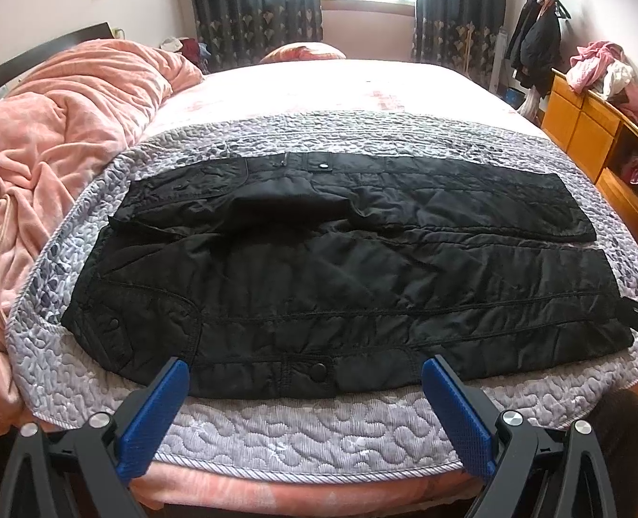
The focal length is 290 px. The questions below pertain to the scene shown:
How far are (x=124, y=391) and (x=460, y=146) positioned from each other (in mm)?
759

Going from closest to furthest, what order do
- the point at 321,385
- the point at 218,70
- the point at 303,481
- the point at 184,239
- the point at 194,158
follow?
the point at 303,481, the point at 321,385, the point at 184,239, the point at 194,158, the point at 218,70

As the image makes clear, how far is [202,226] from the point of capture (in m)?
0.368

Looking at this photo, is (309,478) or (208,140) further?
(208,140)

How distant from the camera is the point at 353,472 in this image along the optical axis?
212 millimetres

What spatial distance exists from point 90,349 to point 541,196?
0.781 m

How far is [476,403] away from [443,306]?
0.819 ft

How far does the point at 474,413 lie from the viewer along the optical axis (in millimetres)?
75

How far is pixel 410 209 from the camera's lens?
0.395 meters

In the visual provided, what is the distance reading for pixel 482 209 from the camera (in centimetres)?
40.0

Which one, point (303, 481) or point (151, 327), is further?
point (151, 327)

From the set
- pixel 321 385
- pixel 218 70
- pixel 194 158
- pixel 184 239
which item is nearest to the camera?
pixel 321 385

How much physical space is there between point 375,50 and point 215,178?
287.2 centimetres

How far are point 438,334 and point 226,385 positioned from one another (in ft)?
0.764

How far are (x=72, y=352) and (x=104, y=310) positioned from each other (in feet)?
0.299

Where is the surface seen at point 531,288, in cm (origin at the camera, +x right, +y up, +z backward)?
(28.9, -3.6, -31.6)

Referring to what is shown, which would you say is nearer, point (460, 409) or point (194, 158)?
point (460, 409)

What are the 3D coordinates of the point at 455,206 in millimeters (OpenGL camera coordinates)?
(209, 82, -404)

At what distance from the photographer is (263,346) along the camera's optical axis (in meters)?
0.288

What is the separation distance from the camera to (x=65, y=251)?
0.364 m

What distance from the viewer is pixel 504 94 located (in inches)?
90.97

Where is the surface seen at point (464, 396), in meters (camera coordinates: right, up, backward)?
(0.052, -0.047, -0.084)

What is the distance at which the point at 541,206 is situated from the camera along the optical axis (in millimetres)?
422
